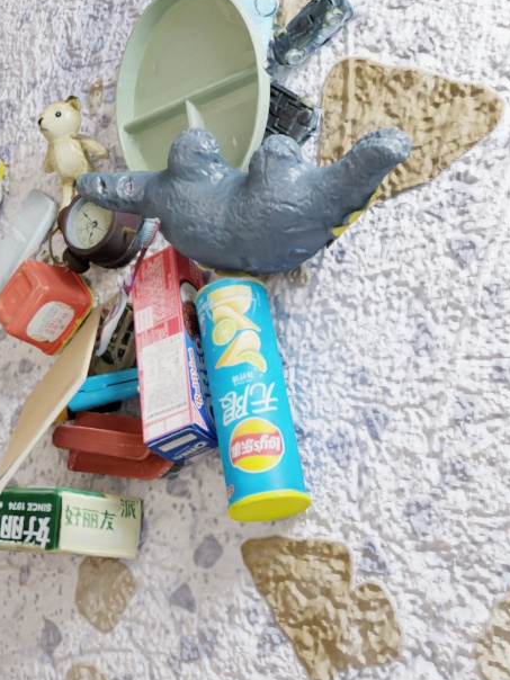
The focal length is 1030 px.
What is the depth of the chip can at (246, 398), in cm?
91.8
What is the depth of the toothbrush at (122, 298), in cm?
101.0
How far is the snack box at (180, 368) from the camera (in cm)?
98.2
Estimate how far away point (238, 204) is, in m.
0.893
